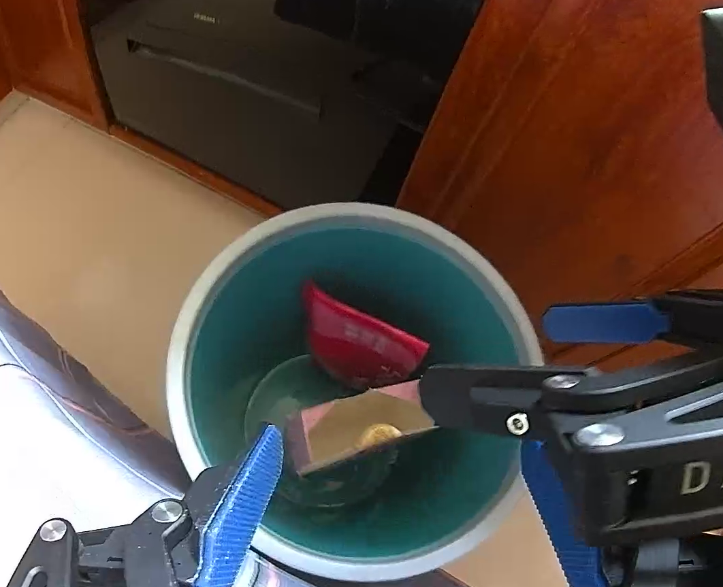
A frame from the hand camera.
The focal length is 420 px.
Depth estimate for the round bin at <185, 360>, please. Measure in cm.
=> 22.1 cm
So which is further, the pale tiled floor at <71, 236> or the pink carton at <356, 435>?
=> The pale tiled floor
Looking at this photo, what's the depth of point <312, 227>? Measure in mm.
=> 280 mm
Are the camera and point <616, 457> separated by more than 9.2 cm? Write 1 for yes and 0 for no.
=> 0
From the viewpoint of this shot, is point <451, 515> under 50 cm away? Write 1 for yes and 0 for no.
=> 1
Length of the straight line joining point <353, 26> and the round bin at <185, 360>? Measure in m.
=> 0.320 m
